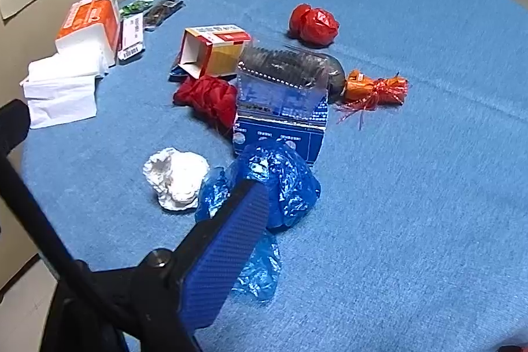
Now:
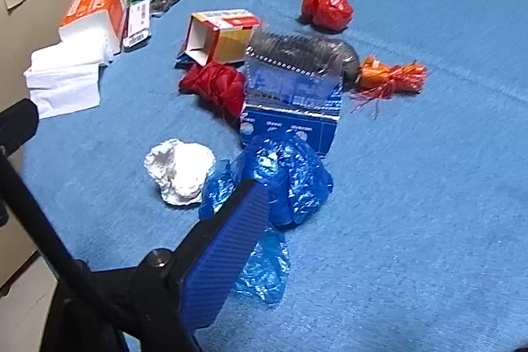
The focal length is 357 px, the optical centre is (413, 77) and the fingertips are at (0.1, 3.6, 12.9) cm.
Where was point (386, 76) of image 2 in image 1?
[370, 89]
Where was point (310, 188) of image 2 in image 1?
[299, 193]
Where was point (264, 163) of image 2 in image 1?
[256, 169]
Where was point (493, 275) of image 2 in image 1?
[472, 273]
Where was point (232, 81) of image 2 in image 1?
[224, 93]
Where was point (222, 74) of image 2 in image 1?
[215, 87]
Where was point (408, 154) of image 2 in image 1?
[391, 163]
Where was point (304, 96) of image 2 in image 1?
[292, 108]
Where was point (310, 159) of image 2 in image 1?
[299, 166]
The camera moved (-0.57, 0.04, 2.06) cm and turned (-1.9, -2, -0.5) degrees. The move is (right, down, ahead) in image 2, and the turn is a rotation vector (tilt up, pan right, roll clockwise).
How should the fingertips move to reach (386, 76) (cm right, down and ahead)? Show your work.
Match in image 1: (370, 89)
Lens distortion: small
With the camera's turn undone = (370, 89) rotated by (1.9, 2, 0.5) degrees = (383, 77)
Shift in x = 383 - 386 = -3 px, too small to triangulate
Depth ≈ 35.9 cm
Right of the camera = (x - centre x) * depth / focal length = (386 - 413) * 35.9 / 357 = -2.7 cm
Down from the camera = (y - centre y) * depth / focal length = (76 - 77) * 35.9 / 357 = -0.1 cm
From the fingertips = (right, down, depth) - fingertips = (-2.7, -0.1, 35.9) - (0.1, 3.6, 12.9) = (-2.8, -3.7, 23.0) cm
Would the fingertips close on that exact spot? no
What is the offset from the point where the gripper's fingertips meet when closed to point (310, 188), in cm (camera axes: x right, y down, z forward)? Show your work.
Match in image 1: (299, 193)
Lens distortion: too large to triangulate
Depth ≈ 22.5 cm
Right of the camera ≈ -7.0 cm
Down from the camera ≈ 7.5 cm
From the fingertips = (right, down, depth) - fingertips = (-7.0, 7.5, 22.5) - (0.1, 3.6, 12.9) = (-7.1, 3.9, 9.6) cm
Would the fingertips close on that exact spot? no
